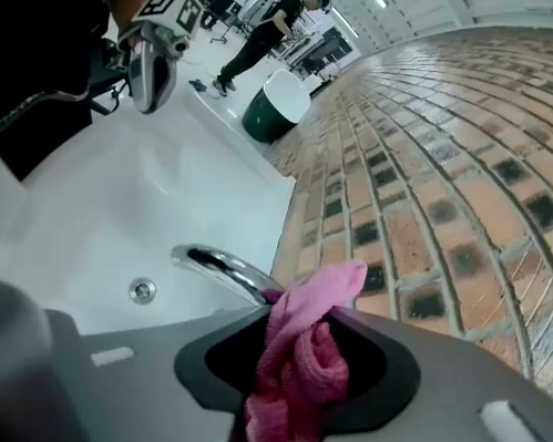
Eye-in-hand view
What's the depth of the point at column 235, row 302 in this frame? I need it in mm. around 335 millimeters
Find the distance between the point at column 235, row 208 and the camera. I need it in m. around 0.468 meters
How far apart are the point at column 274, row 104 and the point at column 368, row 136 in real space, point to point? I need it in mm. around 1557 millimeters
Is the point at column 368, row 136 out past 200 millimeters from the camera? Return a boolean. true
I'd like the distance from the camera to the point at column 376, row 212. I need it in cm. around 25.5 centimeters
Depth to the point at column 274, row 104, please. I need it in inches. around 62.7 inches
